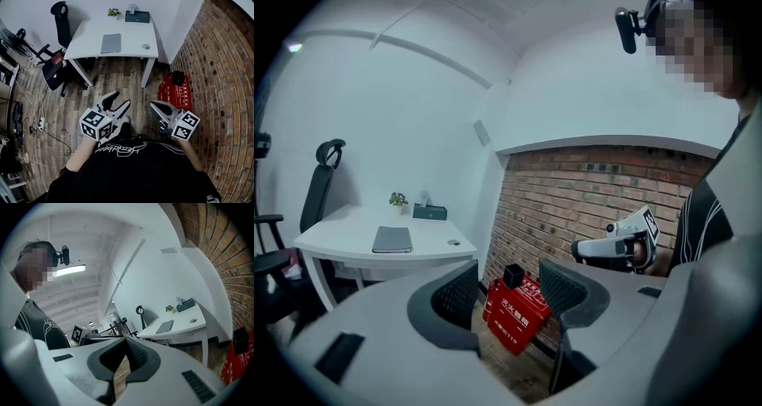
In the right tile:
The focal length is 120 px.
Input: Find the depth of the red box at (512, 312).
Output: I'd estimate 54.8 cm.
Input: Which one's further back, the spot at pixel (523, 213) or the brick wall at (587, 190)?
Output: The spot at pixel (523, 213) is the more distant one.
